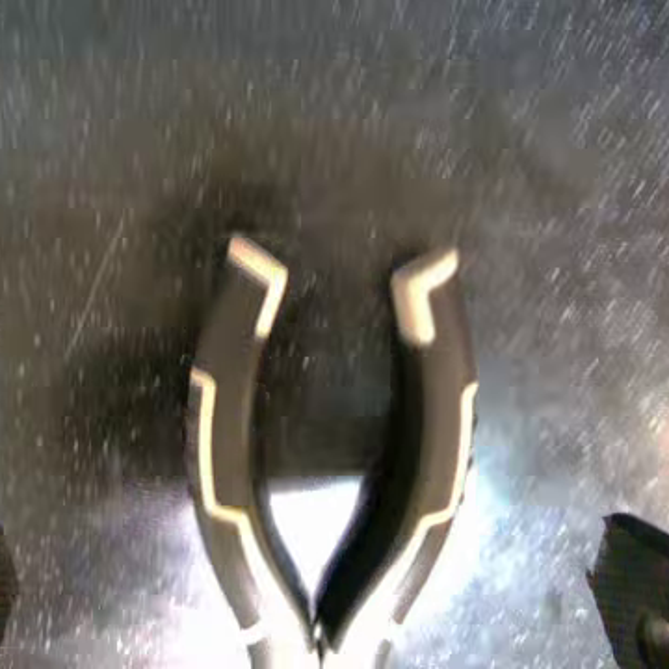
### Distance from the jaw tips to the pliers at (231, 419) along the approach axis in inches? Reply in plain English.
Something like 0.8 inches.

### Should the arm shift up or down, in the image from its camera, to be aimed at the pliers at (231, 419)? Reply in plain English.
Up, in the camera frame.

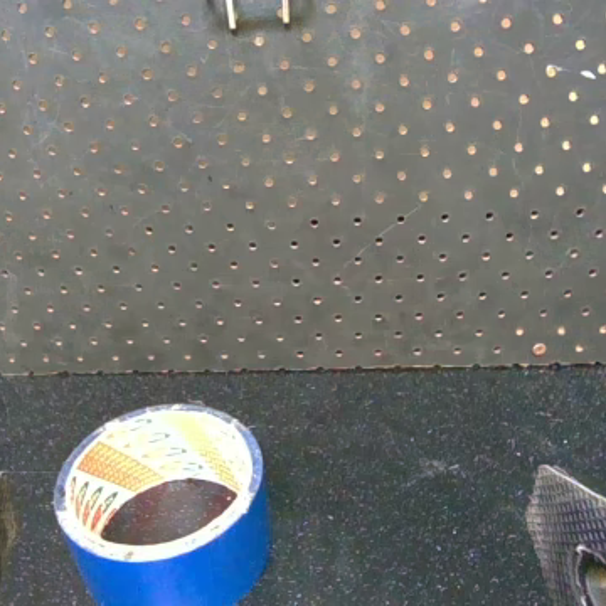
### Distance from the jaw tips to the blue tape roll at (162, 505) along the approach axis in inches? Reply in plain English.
Something like 5.1 inches.

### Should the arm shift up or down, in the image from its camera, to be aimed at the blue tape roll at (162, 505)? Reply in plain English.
Down, in the camera frame.

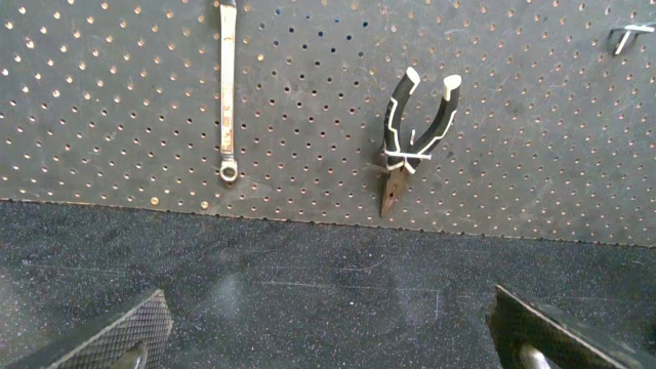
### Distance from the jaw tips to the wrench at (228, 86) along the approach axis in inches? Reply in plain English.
Something like 9.3 inches.

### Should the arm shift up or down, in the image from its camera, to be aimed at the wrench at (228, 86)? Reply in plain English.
Up, in the camera frame.

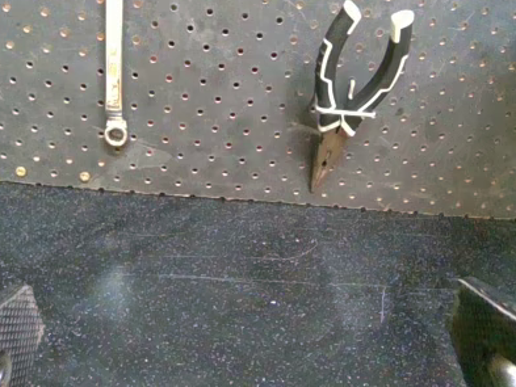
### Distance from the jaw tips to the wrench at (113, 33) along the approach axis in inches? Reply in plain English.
Something like 9.3 inches.

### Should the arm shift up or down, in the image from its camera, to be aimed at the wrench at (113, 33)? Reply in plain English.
Up, in the camera frame.

